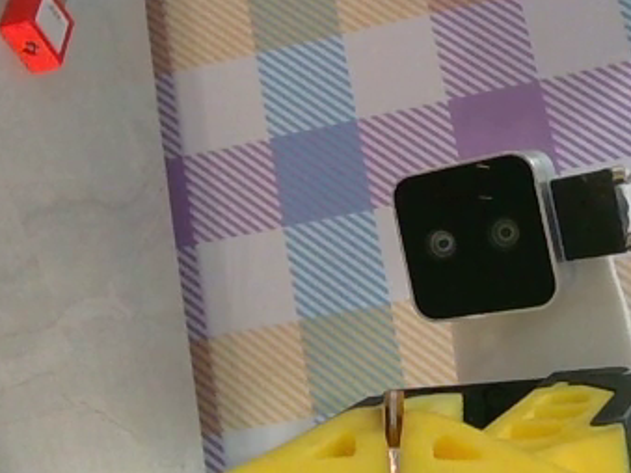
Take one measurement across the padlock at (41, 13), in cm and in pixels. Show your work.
Actual size ≈ 4.2 cm
Edges: (6, 4), (74, 23)
Size in the image = √((74 - 6)² + (23 - 4)²) = 71 px
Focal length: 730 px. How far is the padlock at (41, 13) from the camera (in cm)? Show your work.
Distance = focal length × actual size / size in the image = 730 × 4.2 / 71 = 43.2 cm
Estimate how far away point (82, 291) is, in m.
0.463
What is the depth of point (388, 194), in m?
0.689
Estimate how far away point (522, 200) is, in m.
0.191
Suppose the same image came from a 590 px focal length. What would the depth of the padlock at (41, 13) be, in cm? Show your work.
Distance = focal length × actual size / size in the image = 590 × 4.2 / 71 = 34.9 cm
